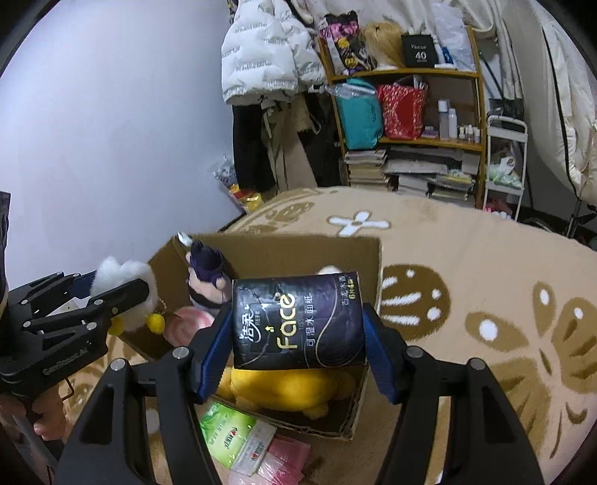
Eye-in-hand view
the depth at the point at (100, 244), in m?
Close to 0.770 m.

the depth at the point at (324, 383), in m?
Close to 0.146 m.

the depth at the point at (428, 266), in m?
Close to 0.270 m.

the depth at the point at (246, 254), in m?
Close to 0.233 m.

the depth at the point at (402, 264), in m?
Close to 0.283 m.

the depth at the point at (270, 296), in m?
Close to 0.105 m.

